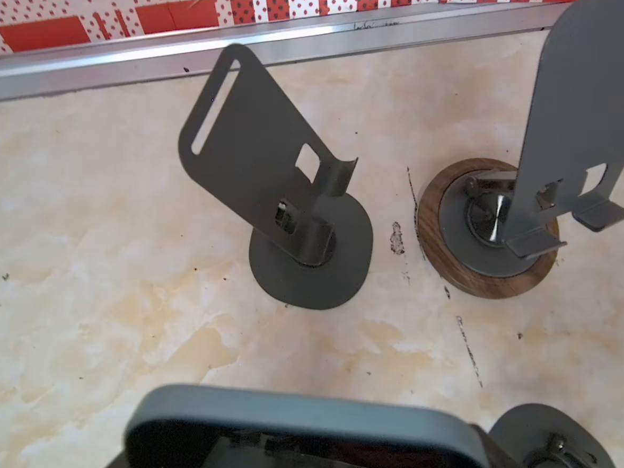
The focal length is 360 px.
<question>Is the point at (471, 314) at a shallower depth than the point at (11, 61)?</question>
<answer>Yes.</answer>
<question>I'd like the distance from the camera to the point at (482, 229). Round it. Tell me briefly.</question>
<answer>Depth: 23cm.</answer>
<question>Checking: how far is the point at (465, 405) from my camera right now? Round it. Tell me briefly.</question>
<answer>Somewhere near 21cm.</answer>
